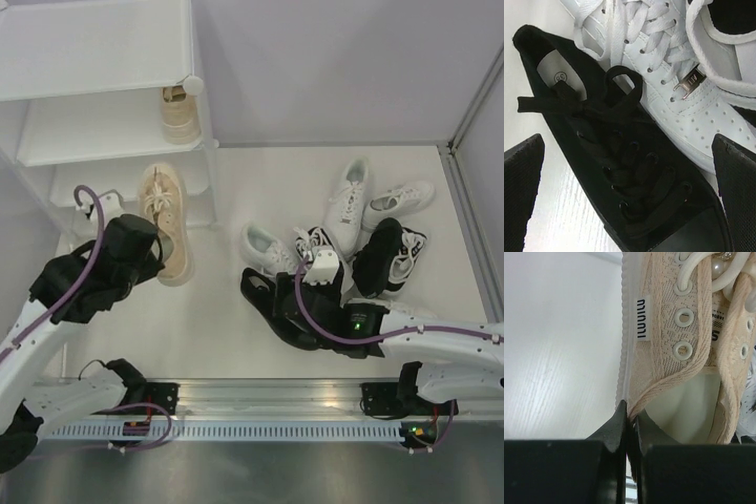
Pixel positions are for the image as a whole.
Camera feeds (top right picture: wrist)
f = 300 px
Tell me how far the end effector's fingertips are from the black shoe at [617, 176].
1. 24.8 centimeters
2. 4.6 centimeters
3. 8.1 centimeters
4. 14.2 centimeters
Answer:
3. 8.1 centimeters
